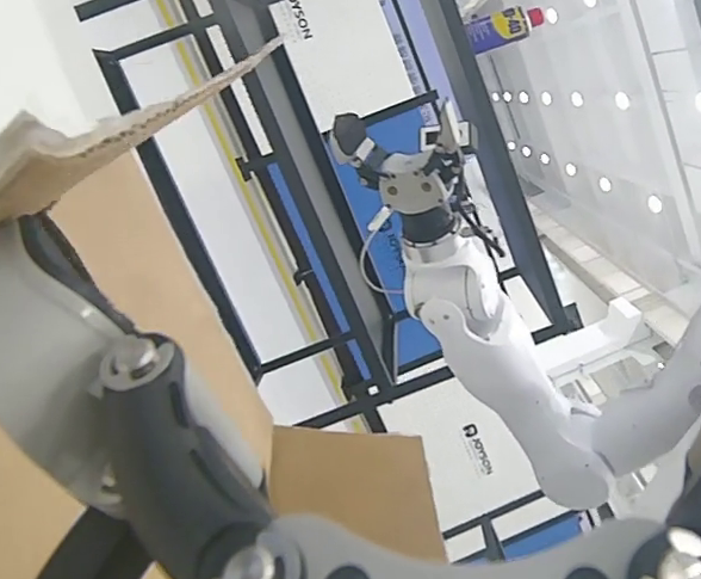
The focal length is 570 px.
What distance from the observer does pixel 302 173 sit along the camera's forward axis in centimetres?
98.0

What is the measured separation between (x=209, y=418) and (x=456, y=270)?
562mm

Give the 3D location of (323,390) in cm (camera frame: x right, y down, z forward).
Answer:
(-13.3, 54.0, 331.7)

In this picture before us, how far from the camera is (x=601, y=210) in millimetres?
6380

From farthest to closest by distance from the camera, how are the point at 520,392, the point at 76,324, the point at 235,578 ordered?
the point at 520,392, the point at 76,324, the point at 235,578

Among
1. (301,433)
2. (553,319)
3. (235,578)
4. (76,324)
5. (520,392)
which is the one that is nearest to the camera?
(235,578)

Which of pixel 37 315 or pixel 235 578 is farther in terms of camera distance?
pixel 37 315

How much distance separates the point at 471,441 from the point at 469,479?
0.257 m

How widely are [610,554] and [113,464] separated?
0.200ft

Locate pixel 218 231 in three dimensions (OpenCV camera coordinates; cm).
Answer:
(-59.1, -27.1, 275.6)

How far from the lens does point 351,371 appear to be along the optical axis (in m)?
3.580

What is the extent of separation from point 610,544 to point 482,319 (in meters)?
0.603

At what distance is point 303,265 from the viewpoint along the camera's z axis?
3.456 metres

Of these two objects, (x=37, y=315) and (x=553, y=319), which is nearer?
(x=37, y=315)

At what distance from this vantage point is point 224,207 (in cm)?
293.2

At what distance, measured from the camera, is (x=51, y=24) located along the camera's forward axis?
67.1 cm

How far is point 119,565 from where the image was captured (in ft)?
0.303

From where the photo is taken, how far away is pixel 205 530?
0.240ft

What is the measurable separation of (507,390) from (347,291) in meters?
0.396

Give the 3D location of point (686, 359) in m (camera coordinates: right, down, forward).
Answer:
(0.386, 0.089, 0.621)

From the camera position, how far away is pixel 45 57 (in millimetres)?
638

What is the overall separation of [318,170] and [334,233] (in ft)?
0.681
